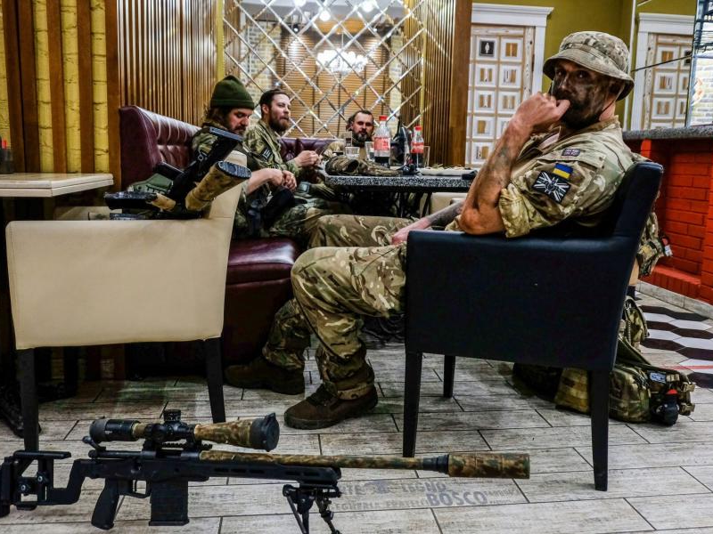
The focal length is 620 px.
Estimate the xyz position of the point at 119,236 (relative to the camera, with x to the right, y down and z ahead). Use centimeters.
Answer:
(-59, -8, 155)

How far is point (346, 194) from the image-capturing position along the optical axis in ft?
10.8

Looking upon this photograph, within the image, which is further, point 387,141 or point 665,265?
point 665,265

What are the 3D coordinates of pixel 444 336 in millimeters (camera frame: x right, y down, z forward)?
(213, 169, 1499)

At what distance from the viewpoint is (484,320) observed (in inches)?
57.9

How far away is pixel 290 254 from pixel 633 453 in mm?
1296

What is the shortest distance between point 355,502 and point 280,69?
4.70 m

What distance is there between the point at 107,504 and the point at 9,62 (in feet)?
5.09

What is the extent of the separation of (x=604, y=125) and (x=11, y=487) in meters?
1.54

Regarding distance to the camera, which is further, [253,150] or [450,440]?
[253,150]

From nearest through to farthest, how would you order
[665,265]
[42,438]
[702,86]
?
[42,438]
[665,265]
[702,86]

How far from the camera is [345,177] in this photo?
7.44 feet

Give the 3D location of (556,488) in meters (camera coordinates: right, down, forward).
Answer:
(0.48, 0.53, 1.49)

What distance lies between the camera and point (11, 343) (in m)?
2.06

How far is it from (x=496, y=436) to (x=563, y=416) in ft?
0.93

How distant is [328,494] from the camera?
104 cm

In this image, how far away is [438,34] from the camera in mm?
4729

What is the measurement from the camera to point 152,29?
2596 millimetres

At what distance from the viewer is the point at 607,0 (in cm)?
667

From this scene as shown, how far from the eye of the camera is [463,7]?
4.14 m

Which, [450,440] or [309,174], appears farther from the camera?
[309,174]

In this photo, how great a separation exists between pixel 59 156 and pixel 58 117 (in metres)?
0.13

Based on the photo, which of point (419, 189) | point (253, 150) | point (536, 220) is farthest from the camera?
point (253, 150)
